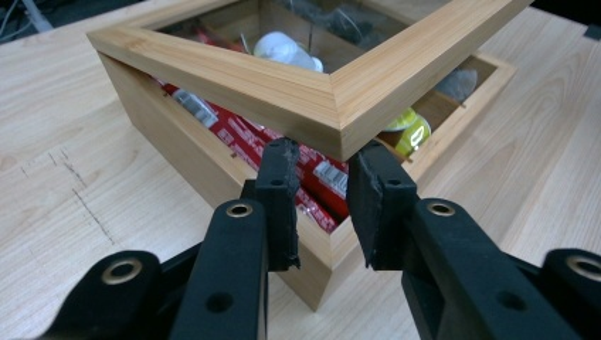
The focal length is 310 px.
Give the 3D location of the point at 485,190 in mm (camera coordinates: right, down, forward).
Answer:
(157, 17, 260)

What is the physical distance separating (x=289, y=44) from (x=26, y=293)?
0.242 meters

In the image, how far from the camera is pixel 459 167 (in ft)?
0.898

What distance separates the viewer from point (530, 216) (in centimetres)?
24.7

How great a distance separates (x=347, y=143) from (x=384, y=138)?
4.32 inches

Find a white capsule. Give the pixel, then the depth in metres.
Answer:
(287,48), 0.237 metres

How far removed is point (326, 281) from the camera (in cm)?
14.5

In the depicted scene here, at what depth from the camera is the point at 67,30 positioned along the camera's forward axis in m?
0.367

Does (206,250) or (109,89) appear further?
(109,89)

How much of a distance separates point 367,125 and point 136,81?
0.175 m

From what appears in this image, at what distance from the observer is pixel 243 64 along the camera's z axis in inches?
4.99

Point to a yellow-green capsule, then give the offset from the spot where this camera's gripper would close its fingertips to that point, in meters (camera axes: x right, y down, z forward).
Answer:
(407, 131), offset (0.067, -0.022, 0.098)

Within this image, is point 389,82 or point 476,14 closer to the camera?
point 389,82

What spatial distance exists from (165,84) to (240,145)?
7.0cm

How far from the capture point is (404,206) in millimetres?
79

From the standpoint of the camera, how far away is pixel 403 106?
0.375 feet

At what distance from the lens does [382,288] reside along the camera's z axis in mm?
202

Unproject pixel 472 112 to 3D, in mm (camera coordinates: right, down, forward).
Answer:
(116, -39, 206)

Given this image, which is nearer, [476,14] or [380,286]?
[476,14]
